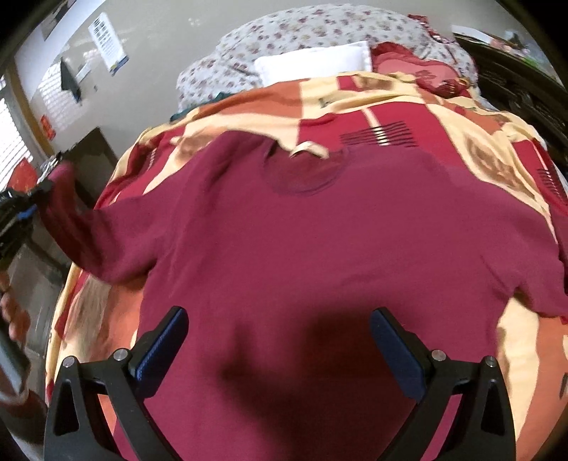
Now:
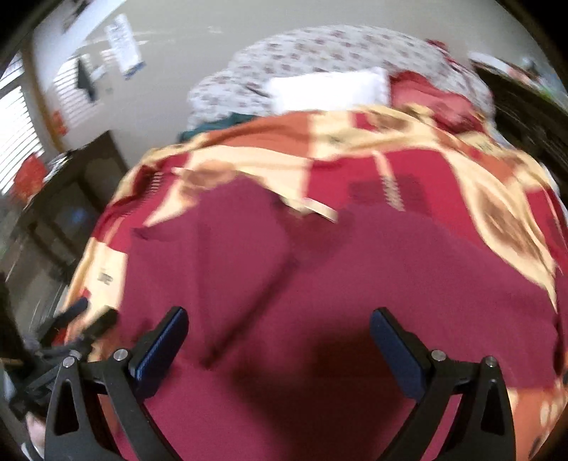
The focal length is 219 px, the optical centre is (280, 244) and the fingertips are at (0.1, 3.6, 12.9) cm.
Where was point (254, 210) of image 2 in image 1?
[251, 158]
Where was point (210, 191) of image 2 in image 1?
[209, 146]
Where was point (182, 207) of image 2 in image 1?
[181, 167]
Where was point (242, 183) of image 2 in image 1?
[240, 131]
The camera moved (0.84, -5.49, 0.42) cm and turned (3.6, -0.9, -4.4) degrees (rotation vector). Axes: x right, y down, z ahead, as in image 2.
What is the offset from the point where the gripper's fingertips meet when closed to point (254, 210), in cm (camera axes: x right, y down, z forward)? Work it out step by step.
In image 1: (251, 158)
Lens distortion: too large to triangulate
Estimated depth ≈ 24.6 cm
Right of the camera = (x − centre x) × depth / focal length = (254 − 280) × 24.6 / 219 = -2.9 cm
Down from the camera = (y − centre y) × depth / focal length = (210 − 244) × 24.6 / 219 = -3.8 cm
Offset = (right, down, depth) − fingertips = (-2.9, -3.8, 24.6) − (0.1, 3.6, 12.9) = (-3.0, -7.4, 11.7) cm
Is that point where the fingertips would close? no
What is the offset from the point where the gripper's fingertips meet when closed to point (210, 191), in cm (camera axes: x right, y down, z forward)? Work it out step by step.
In image 1: (209, 146)
Lens distortion: too large to triangulate
Estimated depth ≈ 25.0 cm
Right of the camera ≈ -8.4 cm
Down from the camera ≈ -6.4 cm
Offset = (right, down, depth) − fingertips = (-8.4, -6.4, 25.0) − (0.1, 3.6, 12.9) = (-8.5, -10.0, 12.1) cm
Is that point where the fingertips would close? no
